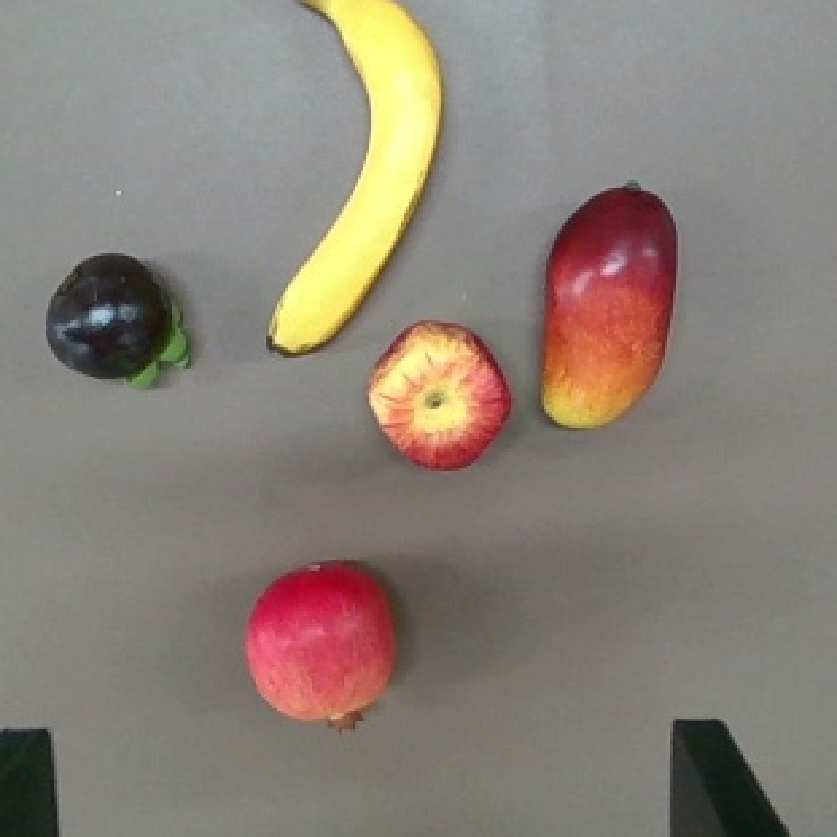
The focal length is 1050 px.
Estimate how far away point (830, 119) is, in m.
0.533
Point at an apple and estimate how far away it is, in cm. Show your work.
Location: (440, 396)
Endpoints: (397, 340), (483, 454)
Span in pixels = sqrt((483 - 397)^2 + (454 - 340)^2) = 143 px
Actual span ≈ 6.8 cm
Distance = focal length * actual span / span in pixels = 1050 * 6.8 / 143 = 49.9 cm
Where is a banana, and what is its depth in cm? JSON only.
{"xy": [370, 168], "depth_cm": 50.8}
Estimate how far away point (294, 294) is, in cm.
51.8
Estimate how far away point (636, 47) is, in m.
0.529
